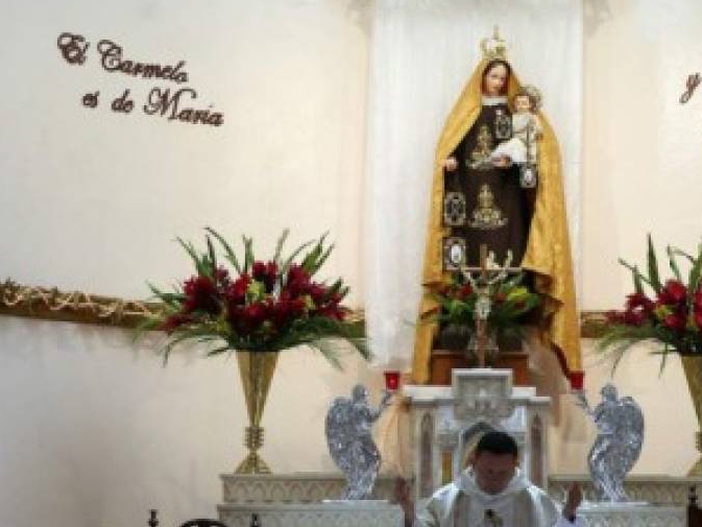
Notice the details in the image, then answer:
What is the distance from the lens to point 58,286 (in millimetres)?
14440

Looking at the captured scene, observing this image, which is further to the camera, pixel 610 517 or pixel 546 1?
pixel 546 1

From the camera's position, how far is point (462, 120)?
1481 centimetres

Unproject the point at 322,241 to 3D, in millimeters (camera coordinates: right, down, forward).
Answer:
(-181, -141, 14547)

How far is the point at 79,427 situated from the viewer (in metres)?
14.3

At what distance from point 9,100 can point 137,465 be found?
2467 mm

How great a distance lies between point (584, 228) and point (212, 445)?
116 inches

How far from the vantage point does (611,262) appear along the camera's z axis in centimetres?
1535

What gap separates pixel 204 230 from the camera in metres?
15.0

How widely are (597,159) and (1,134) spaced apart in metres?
4.03

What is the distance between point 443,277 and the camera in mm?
14482

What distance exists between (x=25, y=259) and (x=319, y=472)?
2.31 m

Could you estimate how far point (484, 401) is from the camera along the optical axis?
13.3 meters

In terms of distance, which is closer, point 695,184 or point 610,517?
point 610,517

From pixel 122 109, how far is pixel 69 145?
489mm

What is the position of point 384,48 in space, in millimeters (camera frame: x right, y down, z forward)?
(229, -1471, 15471)

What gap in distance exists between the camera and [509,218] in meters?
14.6

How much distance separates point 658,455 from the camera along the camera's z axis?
49.0 feet

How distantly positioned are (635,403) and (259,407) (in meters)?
2.24

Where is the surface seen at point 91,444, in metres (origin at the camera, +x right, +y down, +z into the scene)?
(-1.64, 1.14, 14.34)
